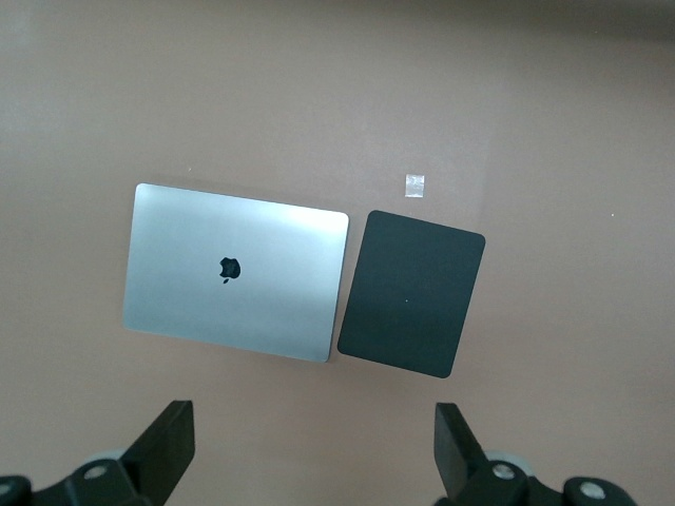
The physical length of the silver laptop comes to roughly 29.9 cm.
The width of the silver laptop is 20.7 cm.
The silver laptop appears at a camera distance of 56.7 cm.
